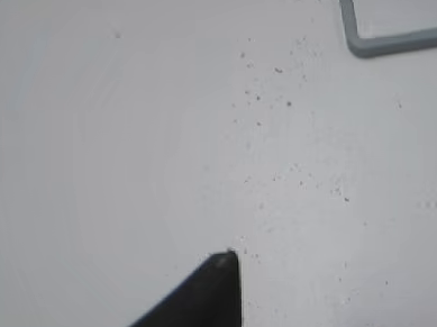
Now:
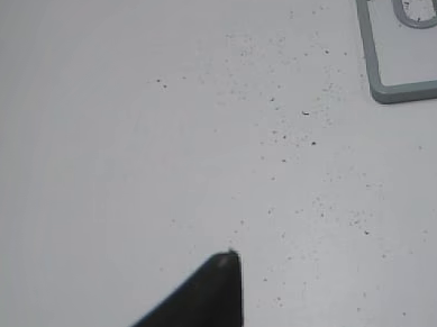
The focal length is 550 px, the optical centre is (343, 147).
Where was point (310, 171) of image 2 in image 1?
[286, 135]
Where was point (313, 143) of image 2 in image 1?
[289, 103]
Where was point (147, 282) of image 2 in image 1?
[123, 258]
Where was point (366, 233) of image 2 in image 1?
[347, 199]
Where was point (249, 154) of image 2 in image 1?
[221, 118]
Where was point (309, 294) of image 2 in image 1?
[290, 266]
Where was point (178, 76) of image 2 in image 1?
[137, 30]
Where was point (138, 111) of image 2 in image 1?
[97, 72]
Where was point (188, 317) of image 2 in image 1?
on the gripper
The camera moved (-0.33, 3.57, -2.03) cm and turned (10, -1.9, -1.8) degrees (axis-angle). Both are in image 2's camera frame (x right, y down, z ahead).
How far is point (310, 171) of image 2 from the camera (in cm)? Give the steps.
In image 1: (286, 135)
Lens distortion: small
Corrected for the turn = (286, 135) rotated by (-10, 1.9, 1.8) degrees = (303, 230)
Parallax in y = 230 - 171 = 59 px
Pixels from centre = 230 - 147 = 83 px
Depth = (focal length * move down - pixels from centre * move ahead) / parallax = (550 * 3.57 - 83 * (-2.03)) / 59 = (1963.5 - (-168.49)) / 59 = 2131.99 / 59 = 36.1 cm
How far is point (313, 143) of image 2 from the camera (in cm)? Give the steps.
In image 1: (289, 103)
Lens distortion: small
Corrected for the turn = (289, 103) rotated by (-10, 1.9, 1.8) degrees = (307, 198)
Parallax in y = 198 - 143 = 55 px
Pixels from centre = 198 - 147 = 51 px
Depth = (focal length * move down - pixels from centre * move ahead) / parallax = (550 * 3.57 - 51 * (-2.03)) / 55 = (1963.5 - (-103.53)) / 55 = 2067.03 / 55 = 37.6 cm
